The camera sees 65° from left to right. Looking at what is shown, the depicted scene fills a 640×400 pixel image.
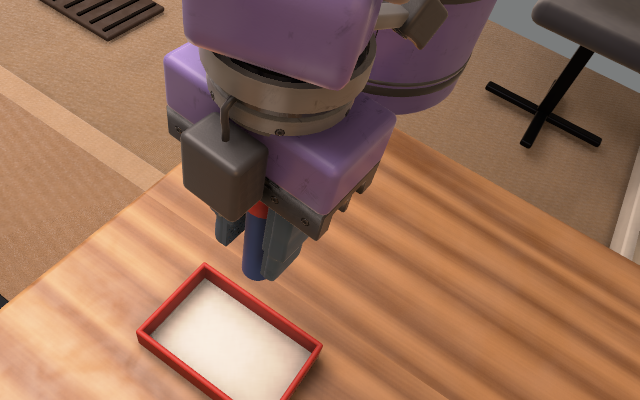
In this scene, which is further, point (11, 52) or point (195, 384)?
point (11, 52)

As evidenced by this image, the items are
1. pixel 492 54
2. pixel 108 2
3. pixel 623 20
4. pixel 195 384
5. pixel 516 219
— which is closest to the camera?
pixel 195 384

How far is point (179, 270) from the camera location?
1.661 feet

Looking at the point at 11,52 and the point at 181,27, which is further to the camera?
the point at 181,27

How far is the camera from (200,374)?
0.445 meters

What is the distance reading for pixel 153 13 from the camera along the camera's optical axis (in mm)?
2267

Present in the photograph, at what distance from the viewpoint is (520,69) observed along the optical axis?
2549 mm

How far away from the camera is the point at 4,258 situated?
4.756 ft

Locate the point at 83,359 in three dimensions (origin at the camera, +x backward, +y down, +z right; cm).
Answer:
(-43.9, 13.8, -20.5)

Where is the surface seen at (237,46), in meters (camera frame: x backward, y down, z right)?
(-0.165, -0.050, -0.027)

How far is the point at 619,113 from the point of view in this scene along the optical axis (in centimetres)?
246.5

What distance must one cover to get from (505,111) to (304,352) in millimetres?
2108

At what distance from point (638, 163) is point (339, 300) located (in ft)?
7.082

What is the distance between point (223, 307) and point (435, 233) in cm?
25.9

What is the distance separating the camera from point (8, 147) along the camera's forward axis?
168.6 cm

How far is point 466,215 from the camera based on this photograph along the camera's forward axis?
0.617 m

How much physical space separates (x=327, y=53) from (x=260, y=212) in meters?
0.132

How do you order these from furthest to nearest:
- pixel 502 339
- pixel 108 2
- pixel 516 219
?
pixel 108 2 → pixel 516 219 → pixel 502 339

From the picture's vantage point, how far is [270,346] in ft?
1.546

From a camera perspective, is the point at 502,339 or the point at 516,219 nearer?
the point at 502,339

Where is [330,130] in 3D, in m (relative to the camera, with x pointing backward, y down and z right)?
(-0.207, -0.028, 0.004)

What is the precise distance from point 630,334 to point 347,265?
319 mm

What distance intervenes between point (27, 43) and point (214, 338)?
2057mm
